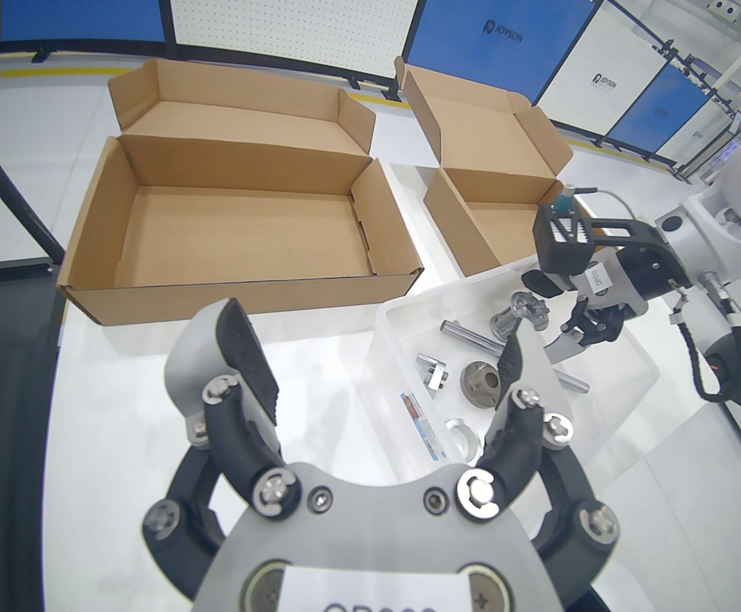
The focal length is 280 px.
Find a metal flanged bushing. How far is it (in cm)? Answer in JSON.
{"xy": [479, 376], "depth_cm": 31.4}
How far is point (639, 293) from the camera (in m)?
0.24
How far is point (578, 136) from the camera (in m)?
2.62
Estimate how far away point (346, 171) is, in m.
0.42
